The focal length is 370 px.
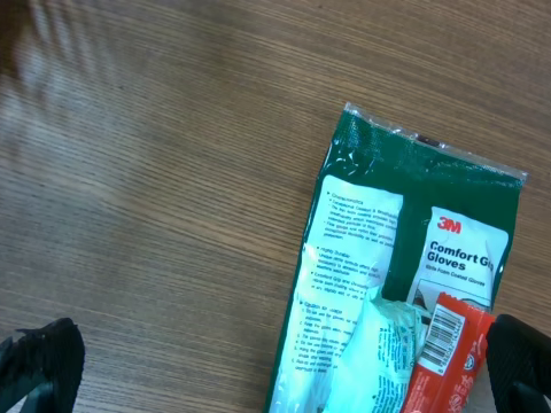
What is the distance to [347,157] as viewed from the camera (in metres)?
0.232

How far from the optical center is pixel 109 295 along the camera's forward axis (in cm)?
21.9

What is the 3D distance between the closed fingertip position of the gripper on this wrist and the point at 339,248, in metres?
0.131

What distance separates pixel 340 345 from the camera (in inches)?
8.59

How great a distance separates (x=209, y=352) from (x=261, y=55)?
0.189 m

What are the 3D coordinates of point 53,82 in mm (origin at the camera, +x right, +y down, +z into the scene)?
(-132, -74, 227)

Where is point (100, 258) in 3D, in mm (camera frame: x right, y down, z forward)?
(-101, 30, 220)

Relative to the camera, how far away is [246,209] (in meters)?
0.232

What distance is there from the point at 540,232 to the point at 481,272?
0.065 meters

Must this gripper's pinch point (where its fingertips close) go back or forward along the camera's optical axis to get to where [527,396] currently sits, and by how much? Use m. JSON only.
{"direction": "back", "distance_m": 0.023}

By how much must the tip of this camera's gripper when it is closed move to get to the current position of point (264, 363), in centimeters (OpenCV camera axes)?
(-1.0, 6.0, 12.9)

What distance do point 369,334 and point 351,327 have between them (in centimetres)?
3.2

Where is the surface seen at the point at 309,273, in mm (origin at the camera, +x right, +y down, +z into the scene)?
(20, 39, 219)

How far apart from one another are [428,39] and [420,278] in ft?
0.548

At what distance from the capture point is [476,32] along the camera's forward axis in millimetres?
263

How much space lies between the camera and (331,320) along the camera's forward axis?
0.720 feet

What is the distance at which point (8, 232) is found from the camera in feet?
0.709

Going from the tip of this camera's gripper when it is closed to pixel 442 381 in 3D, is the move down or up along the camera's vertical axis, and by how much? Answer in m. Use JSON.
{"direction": "down", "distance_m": 0.054}

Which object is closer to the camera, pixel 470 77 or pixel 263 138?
pixel 263 138

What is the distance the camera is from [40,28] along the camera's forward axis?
23.0cm

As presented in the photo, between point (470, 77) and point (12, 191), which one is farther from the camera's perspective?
point (470, 77)

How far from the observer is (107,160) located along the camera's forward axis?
226mm

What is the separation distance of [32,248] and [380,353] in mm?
200

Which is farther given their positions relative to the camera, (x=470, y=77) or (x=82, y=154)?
(x=470, y=77)

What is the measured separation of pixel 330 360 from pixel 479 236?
122mm
